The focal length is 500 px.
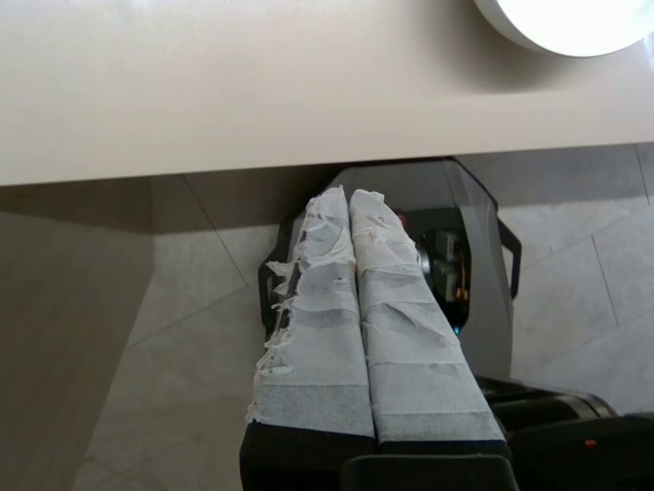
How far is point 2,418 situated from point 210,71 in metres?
0.323

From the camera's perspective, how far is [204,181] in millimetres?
1168

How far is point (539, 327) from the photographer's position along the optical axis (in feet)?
4.839

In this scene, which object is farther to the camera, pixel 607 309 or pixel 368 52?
pixel 607 309

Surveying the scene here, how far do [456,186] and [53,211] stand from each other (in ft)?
2.516

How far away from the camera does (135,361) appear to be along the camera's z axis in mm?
1283

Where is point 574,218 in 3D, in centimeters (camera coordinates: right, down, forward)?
(66.7, -7.5, 138.5)

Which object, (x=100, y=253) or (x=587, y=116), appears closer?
(x=587, y=116)

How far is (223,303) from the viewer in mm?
1280

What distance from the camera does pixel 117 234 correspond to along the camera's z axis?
80.8 cm

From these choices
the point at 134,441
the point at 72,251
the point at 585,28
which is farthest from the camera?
the point at 134,441

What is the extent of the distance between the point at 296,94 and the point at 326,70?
22 millimetres

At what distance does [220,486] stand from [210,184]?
0.878 metres

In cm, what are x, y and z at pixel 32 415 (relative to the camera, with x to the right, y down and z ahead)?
(-27.0, 15.5, 44.5)

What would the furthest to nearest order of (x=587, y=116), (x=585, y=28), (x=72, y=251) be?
(x=72, y=251) > (x=587, y=116) > (x=585, y=28)

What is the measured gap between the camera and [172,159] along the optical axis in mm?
283

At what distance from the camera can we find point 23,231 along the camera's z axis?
0.426 meters

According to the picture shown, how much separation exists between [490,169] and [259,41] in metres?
1.120

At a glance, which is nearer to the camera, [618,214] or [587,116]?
[587,116]

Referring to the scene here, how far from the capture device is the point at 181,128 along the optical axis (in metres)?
0.279

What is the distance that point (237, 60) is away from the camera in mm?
274

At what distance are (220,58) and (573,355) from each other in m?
1.547

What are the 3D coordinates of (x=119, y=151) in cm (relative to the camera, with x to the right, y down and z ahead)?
(-11.7, -5.3, 27.5)
